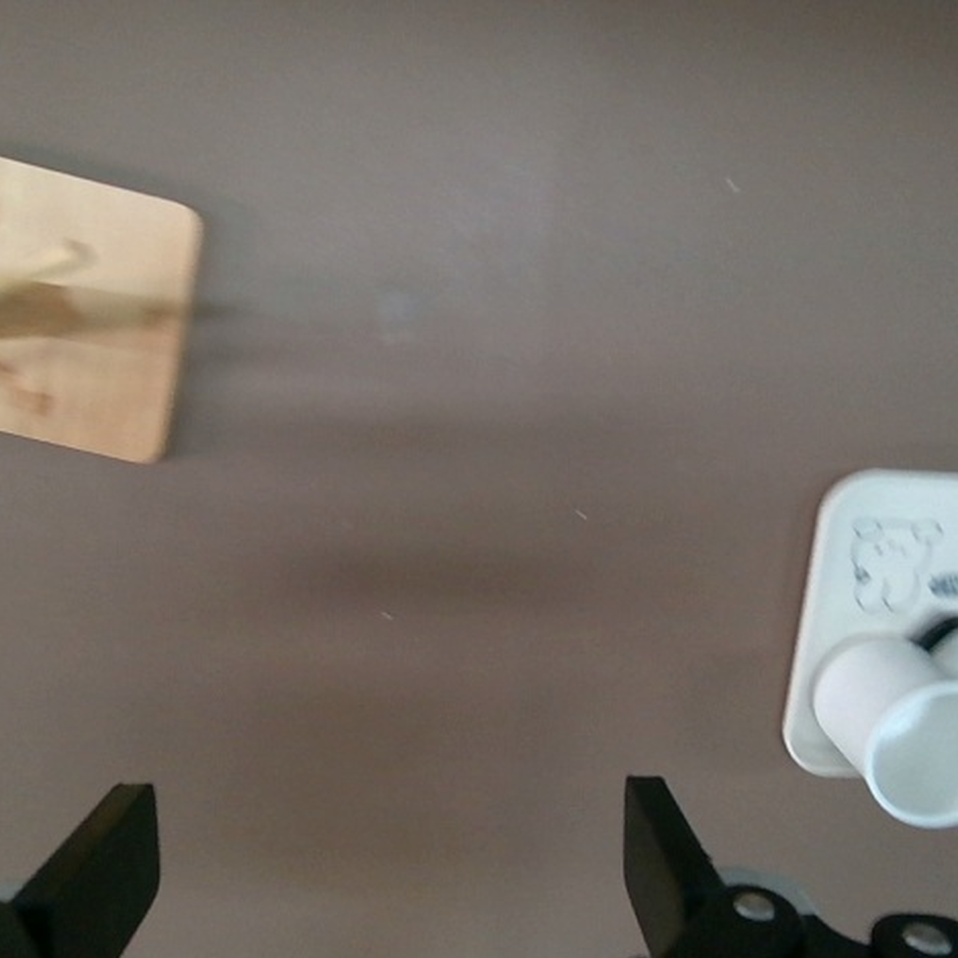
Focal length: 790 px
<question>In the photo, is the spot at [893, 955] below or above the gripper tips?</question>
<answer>below</answer>
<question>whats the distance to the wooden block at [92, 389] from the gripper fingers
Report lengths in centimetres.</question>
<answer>40.5</answer>
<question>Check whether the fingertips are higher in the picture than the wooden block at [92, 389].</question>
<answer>no</answer>
